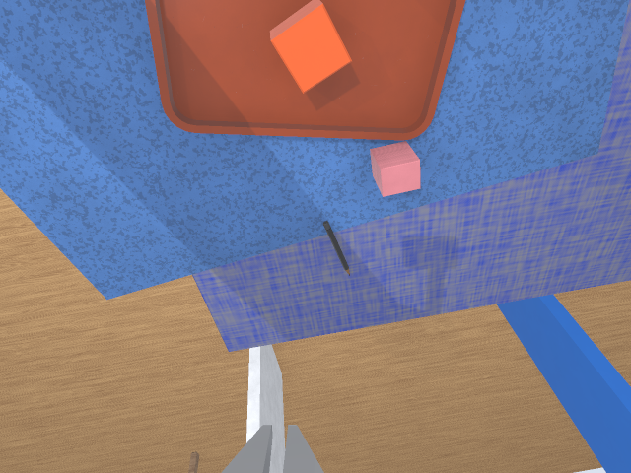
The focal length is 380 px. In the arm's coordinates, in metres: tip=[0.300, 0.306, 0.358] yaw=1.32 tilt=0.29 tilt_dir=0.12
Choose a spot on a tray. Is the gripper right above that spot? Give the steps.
Tray: pixel (259, 95)
Where the gripper would land: (268, 93)
Offset right in the image ≈ -0.008 m
Offset up in the image ≈ -0.001 m
Image right, in the arm's axes = (cos(yaw), sin(yaw)) = (cos(1.32), sin(1.32)) = (0.248, 0.969)
Image up, in the arm's axes = (-sin(yaw), cos(yaw)) = (-0.969, 0.248)
Move = offset right * image right + offset up * image up = -0.008 * (0.248, 0.969) + (-0.001) * (-0.969, 0.248) = (-0.001, -0.008) m
Goal = tip + move = (0.300, 0.306) + (-0.001, -0.008) = (0.299, 0.298) m
Length of the move = sqrt((-0.001)^2 + (-0.008)^2) = 0.008 m
Lined up (within 0.02 m)? 0.008 < 0.02, so yes
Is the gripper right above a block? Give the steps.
Block: pixel (395, 168)
Where the gripper would land: (268, 93)
Offset right in the image ≈ 0.122 m
Offset up in the image ≈ -0.064 m
Image right, in the arm's axes = (cos(yaw), sin(yaw)) = (cos(1.32), sin(1.32)) = (0.248, 0.969)
Image up, in the arm's axes = (-sin(yaw), cos(yaw)) = (-0.969, 0.248)
Move = offset right * image right + offset up * image up = 0.122 * (0.248, 0.969) + (-0.064) * (-0.969, 0.248) = (0.092, 0.102) m
Goal = tip + move = (0.300, 0.306) + (0.092, 0.102) = (0.392, 0.408) m
Length of the move = sqrt(0.092^2 + 0.102^2) = 0.137 m
Lined up (within 0.02 m)? 0.137 >= 0.02, so no
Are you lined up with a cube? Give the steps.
Cube: pixel (310, 45)
Where the gripper would land: (268, 93)
Offset right in the image ≈ 0.036 m
Offset up in the image ≈ 0.050 m
Image right, in the arm's axes = (cos(yaw), sin(yaw)) = (cos(1.32), sin(1.32)) = (0.248, 0.969)
Image up, in the arm's axes = (-sin(yaw), cos(yaw)) = (-0.969, 0.248)
Move = offset right * image right + offset up * image up = 0.036 * (0.248, 0.969) + 0.050 * (-0.969, 0.248) = (-0.040, 0.047) m
Goal = tip + move = (0.300, 0.306) + (-0.040, 0.047) = (0.260, 0.353) m
Length of the move = sqrt((-0.040)^2 + 0.047^2) = 0.062 m
Lined up (within 0.02 m)? 0.062 >= 0.02, so no
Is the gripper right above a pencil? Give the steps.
Pencil: pixel (336, 246)
Where the gripper would land: (268, 93)
Offset right in the image ≈ 0.073 m
Offset up in the image ≈ -0.193 m
Image right, in the arm's axes = (cos(yaw), sin(yaw)) = (cos(1.32), sin(1.32)) = (0.248, 0.969)
Image up, in the arm's axes = (-sin(yaw), cos(yaw)) = (-0.969, 0.248)
Move = offset right * image right + offset up * image up = 0.073 * (0.248, 0.969) + (-0.193) * (-0.969, 0.248) = (0.205, 0.023) m
Goal = tip + move = (0.300, 0.306) + (0.205, 0.023) = (0.505, 0.329) m
Length of the move = sqrt(0.205^2 + 0.023^2) = 0.206 m
Lined up (within 0.02 m)? 0.206 >= 0.02, so no
